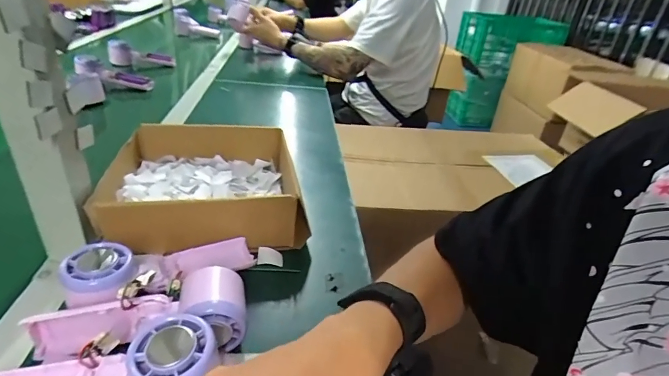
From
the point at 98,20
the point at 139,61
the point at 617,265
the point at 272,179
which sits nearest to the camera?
the point at 617,265

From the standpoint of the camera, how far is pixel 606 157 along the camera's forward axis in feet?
0.776

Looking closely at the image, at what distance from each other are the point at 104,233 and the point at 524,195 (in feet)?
1.293

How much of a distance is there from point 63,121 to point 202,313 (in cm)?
21.8

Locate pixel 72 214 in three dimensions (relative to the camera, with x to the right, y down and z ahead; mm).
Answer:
(-256, 26, 379)

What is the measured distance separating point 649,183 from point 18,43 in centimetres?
42.6

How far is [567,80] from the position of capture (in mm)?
2166

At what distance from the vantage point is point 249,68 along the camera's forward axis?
1331mm

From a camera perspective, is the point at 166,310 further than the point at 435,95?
No

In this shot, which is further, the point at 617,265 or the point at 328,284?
the point at 328,284

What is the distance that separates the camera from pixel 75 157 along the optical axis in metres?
0.376

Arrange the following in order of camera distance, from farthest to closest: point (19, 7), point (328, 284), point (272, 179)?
1. point (272, 179)
2. point (328, 284)
3. point (19, 7)

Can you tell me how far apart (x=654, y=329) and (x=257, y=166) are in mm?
488

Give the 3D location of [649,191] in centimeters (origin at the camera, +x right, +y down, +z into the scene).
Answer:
(16.2, 0.2, 20.1)

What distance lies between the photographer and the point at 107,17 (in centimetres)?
137.7

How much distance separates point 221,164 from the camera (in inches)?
21.99

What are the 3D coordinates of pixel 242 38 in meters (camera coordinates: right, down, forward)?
(-0.302, -0.491, 1.276)

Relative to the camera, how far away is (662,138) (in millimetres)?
210

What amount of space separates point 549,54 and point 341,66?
1669 millimetres

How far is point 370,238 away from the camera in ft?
2.092

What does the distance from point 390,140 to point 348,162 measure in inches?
5.58

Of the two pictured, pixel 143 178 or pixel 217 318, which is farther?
pixel 143 178

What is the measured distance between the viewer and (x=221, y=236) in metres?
0.429
